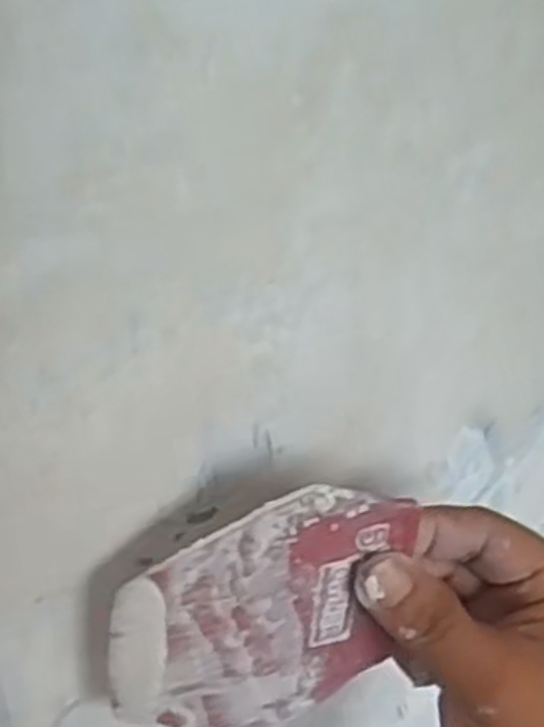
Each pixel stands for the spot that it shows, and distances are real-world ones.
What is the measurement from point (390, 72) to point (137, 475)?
14.0cm

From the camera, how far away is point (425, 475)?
1.356ft

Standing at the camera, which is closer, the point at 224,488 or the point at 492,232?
the point at 224,488

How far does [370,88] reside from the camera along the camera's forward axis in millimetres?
299

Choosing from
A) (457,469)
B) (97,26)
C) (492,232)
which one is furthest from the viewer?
(457,469)

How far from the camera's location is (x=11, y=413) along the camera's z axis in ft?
0.864

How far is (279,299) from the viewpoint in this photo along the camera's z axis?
1.024 ft

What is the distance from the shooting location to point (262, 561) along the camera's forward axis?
1.017 feet

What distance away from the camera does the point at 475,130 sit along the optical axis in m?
0.336

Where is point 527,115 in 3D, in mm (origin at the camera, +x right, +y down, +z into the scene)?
(87, -84, 350)

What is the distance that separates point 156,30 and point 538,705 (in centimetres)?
22.9

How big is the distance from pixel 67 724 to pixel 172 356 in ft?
0.441

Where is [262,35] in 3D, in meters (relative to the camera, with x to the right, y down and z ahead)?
(-0.002, -0.083, 0.264)

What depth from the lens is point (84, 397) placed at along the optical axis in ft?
0.912

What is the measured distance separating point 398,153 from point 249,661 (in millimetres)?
169

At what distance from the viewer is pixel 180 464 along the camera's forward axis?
31.6 centimetres

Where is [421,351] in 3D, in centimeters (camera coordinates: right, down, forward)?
(5.5, -0.4, 37.3)

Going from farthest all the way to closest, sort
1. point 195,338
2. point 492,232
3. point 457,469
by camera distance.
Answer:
point 457,469
point 492,232
point 195,338

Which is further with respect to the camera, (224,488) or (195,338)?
(224,488)

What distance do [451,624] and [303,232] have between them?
13.4 centimetres

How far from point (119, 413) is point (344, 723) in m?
0.240

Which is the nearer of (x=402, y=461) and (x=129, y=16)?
(x=129, y=16)

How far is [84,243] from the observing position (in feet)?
0.842
